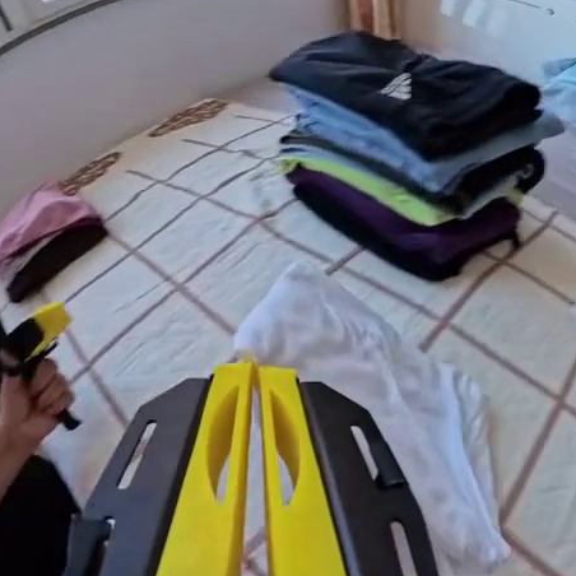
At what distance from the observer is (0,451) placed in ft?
0.814

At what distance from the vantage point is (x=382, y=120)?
14.44 inches

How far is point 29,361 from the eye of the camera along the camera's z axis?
26.4 cm

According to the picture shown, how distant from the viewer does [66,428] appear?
0.284m
